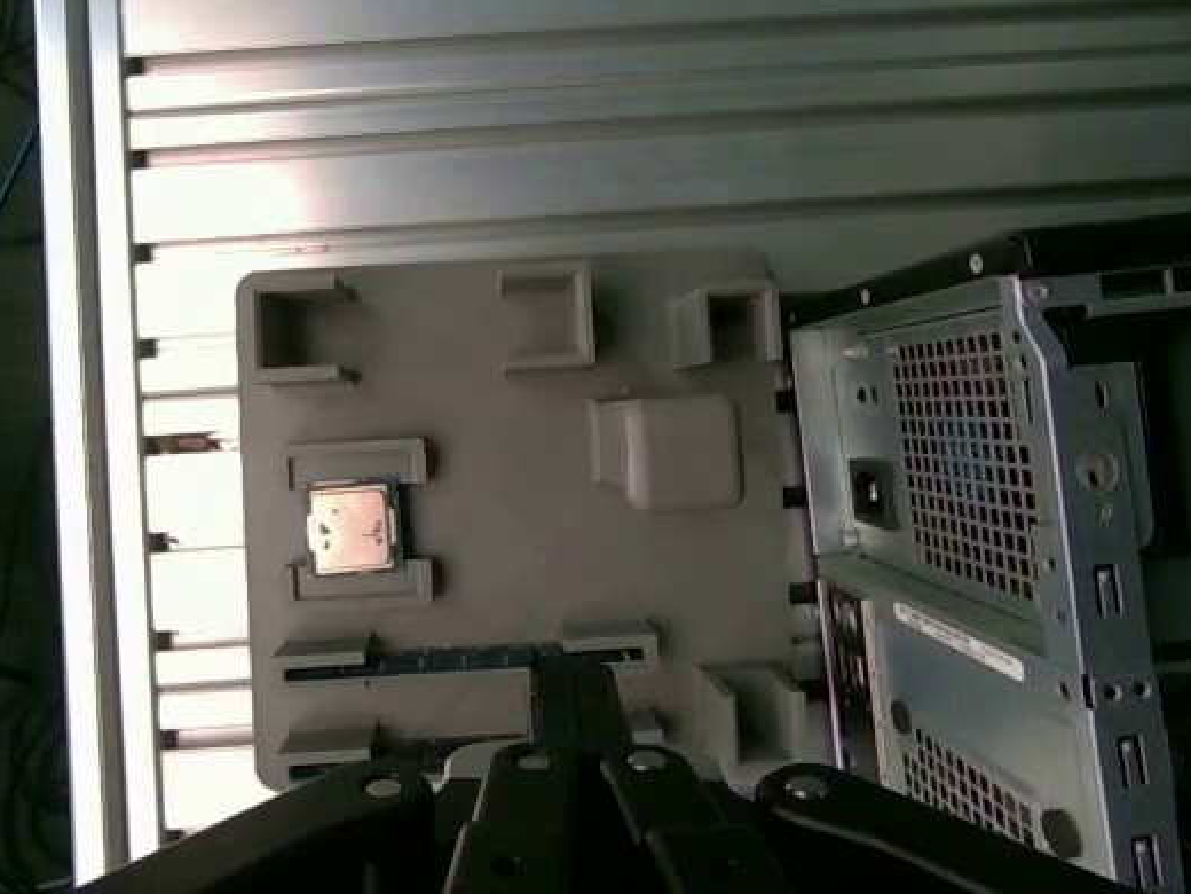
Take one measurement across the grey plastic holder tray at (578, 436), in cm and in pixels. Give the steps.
Real size ≈ 22.6 cm
Opposite edges: (246, 538), (797, 514)
Size in pixels = √((797 - 246)² + (538 - 514)²) = 552 px
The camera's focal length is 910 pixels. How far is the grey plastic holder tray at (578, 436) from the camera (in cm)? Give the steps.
Depth = focal length · real size / size in pixels = 910 · 22.6 / 552 = 37.3 cm
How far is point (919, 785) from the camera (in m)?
0.291
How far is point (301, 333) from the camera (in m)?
0.368
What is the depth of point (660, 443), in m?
0.230
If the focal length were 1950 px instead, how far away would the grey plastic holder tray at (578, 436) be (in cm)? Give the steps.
Depth = focal length · real size / size in pixels = 1950 · 22.6 / 552 = 79.8 cm
